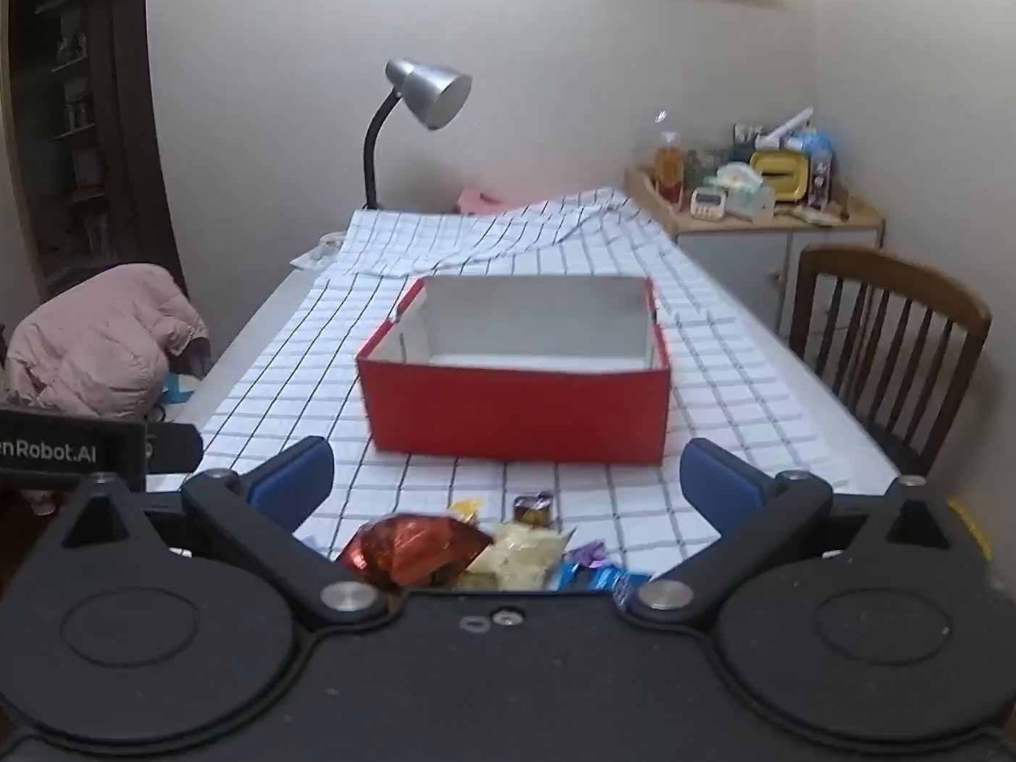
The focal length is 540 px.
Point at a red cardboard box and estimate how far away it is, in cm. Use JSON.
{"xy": [454, 341], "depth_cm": 69.6}
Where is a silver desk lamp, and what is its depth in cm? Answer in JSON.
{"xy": [434, 94], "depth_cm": 98.3}
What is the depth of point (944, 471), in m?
0.90
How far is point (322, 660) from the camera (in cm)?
4.5
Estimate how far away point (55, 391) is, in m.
0.83
